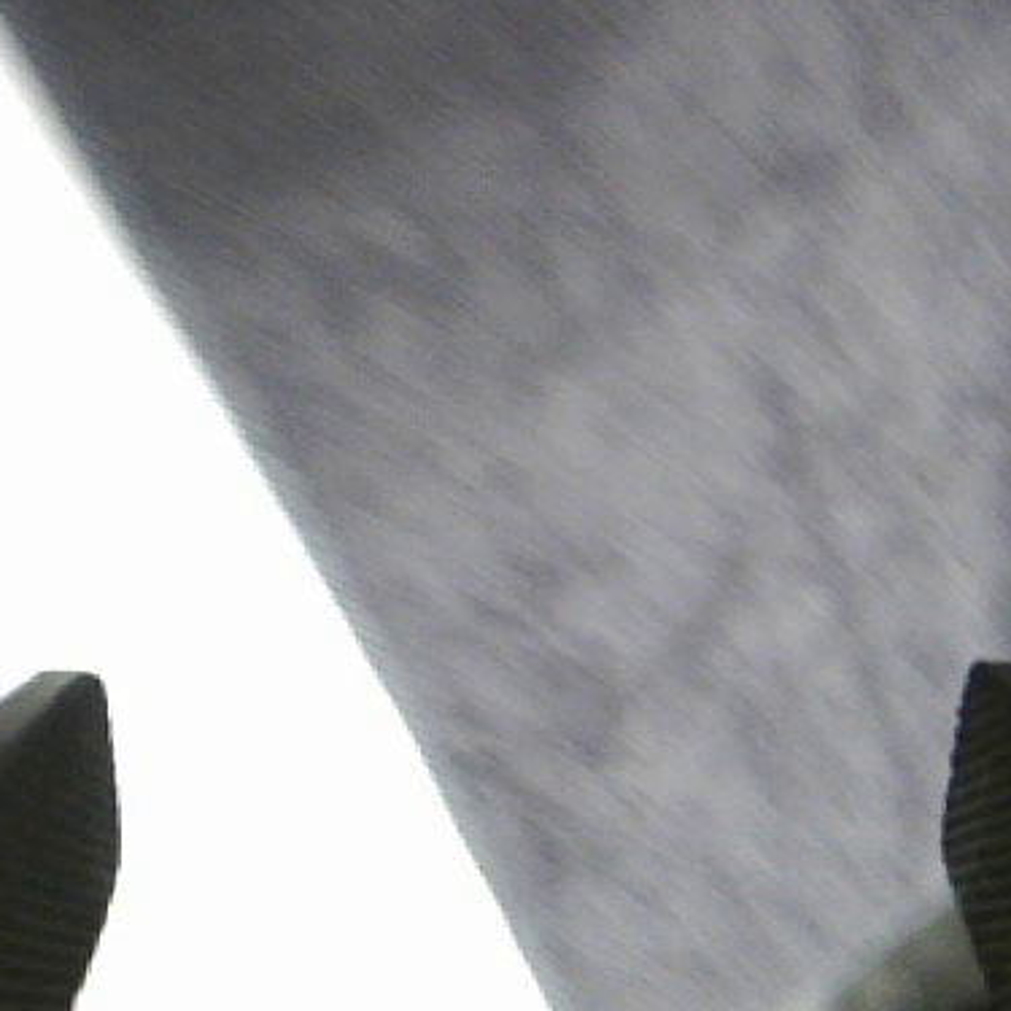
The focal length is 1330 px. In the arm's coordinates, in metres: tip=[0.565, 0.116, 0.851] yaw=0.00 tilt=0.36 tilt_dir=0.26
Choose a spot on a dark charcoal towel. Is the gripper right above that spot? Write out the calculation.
Dark charcoal towel: at (758, 276)
Going straight down, the gripper lands at: (280, 414)
Error right in the image ≈ 0.094 m
Error up in the image ≈ 0.020 m
Image right, in the arm's axes = (cos(yaw), sin(yaw)) = (cos(0.00), sin(0.00)) = (1.000, 0.000)
Image up, in the arm's axes = (-sin(yaw), cos(yaw)) = (0.000, 1.000)
Move = error right × image right + error up × image up = 0.094 × (1.000, 0.000) + 0.020 × (0.000, 1.000) = (0.094, 0.020) m
Target = tip + move = (0.565, 0.116) + (0.094, 0.020) = (0.659, 0.136) m
Length of the move = √(0.094² + 0.020²) = 0.096 m
Lined up (within 0.02 m)? 0.096 ≥ 0.02, so no
